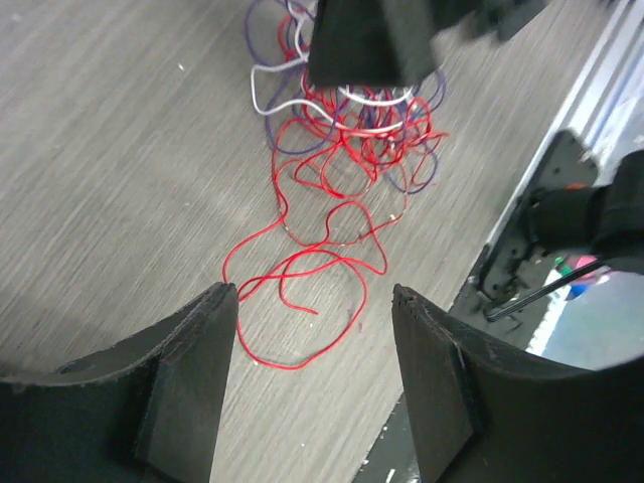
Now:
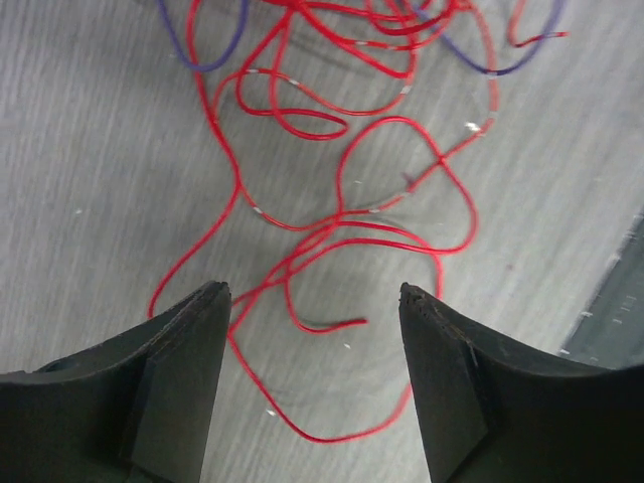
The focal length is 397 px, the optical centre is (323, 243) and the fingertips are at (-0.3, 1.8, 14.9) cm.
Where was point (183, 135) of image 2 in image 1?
[257, 180]
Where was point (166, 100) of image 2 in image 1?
[254, 161]
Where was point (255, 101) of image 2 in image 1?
[297, 174]
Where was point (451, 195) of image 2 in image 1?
[377, 249]
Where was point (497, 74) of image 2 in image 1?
[408, 194]
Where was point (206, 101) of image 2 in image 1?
[273, 167]
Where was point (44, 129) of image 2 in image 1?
[187, 157]
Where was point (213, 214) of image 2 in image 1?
[260, 225]
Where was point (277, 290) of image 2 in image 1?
[279, 280]
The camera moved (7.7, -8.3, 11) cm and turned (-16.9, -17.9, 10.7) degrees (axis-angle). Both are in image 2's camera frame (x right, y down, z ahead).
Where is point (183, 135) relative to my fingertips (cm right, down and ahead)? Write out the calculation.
Same point in image 1: (257, 180)
Lens distortion: small
Corrected for the turn = (257, 180) rotated by (16.9, 17.9, -10.7) degrees = (359, 54)
Disparity in x = 359 - 183 = 176 px
Pixels from centre = 359 - 323 = 36 px
Depth = (focal length * move right - pixels from centre * move ahead) / disparity = (397 * 7.7 - 36 * 11) / 176 = (3056.9 - 396) / 176 = 2660.9 / 176 = 15.1 cm
Right of the camera = (x - centre x) * depth / focal length = (183 - 323) * 15.1 / 397 = -5.3 cm
Down from the camera = (y - centre y) * depth / focal length = (135 - 243) * 15.1 / 397 = -4.1 cm
Offset = (right, down, depth) - fingertips = (-5.3, -4.1, 15.1) - (-0.3, 1.8, 14.9) = (-5.0, -5.9, 0.2) cm
If I closed now, would that point be between the fingertips? no
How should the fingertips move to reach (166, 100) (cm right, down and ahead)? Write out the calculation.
Same point in image 1: (254, 161)
Lens distortion: small
Corrected for the turn = (254, 161) rotated by (16.9, 17.9, -10.7) degrees = (351, 33)
Disparity in x = 351 - 166 = 185 px
Pixels from centre = 351 - 323 = 28 px
Depth = (focal length * move right - pixels from centre * move ahead) / disparity = (397 * 7.7 - 28 * 11) / 185 = (3056.9 - 308) / 185 = 2748.9 / 185 = 14.9 cm
Right of the camera = (x - centre x) * depth / focal length = (166 - 323) * 14.9 / 397 = -5.9 cm
Down from the camera = (y - centre y) * depth / focal length = (100 - 243) * 14.9 / 397 = -5.4 cm
Offset = (right, down, depth) - fingertips = (-5.9, -5.4, 14.9) - (-0.3, 1.8, 14.9) = (-5.6, -7.2, 0.0) cm
If I closed now, would that point be between the fingertips? no
